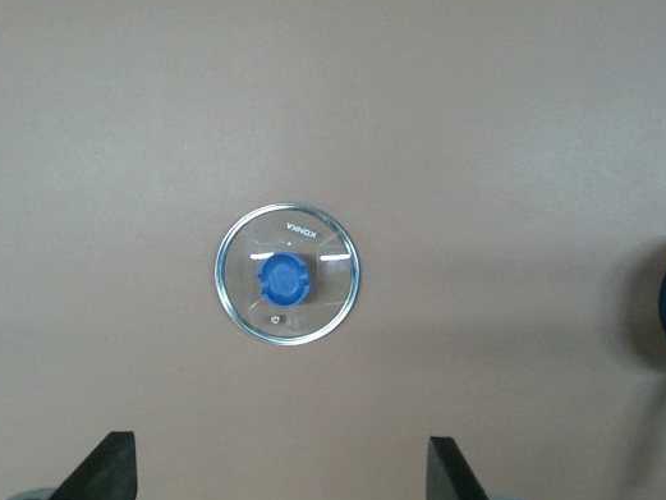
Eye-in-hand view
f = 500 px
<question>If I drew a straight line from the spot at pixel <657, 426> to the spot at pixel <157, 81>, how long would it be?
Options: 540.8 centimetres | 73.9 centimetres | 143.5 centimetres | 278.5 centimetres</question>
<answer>73.9 centimetres</answer>
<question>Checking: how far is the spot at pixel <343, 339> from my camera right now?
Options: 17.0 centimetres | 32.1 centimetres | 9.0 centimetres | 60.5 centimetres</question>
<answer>60.5 centimetres</answer>
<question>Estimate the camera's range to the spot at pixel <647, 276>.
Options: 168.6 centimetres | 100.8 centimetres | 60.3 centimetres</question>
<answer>60.3 centimetres</answer>
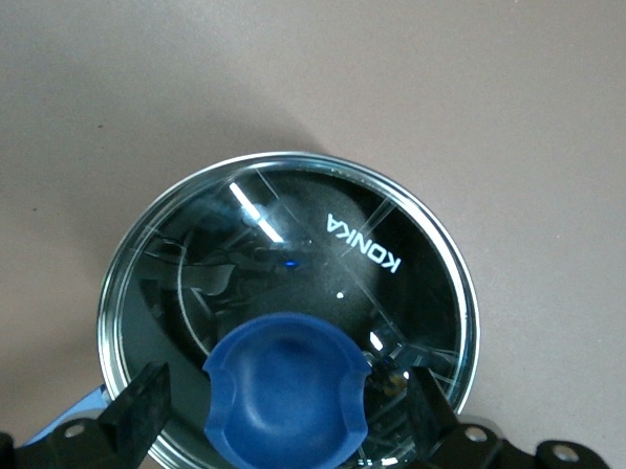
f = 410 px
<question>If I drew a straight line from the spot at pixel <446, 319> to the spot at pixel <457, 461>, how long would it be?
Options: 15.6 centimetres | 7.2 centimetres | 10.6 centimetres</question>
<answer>10.6 centimetres</answer>
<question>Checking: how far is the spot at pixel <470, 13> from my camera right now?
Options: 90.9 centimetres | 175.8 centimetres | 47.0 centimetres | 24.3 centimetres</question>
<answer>24.3 centimetres</answer>
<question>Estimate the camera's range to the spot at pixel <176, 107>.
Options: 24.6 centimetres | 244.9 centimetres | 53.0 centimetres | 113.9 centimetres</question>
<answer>24.6 centimetres</answer>
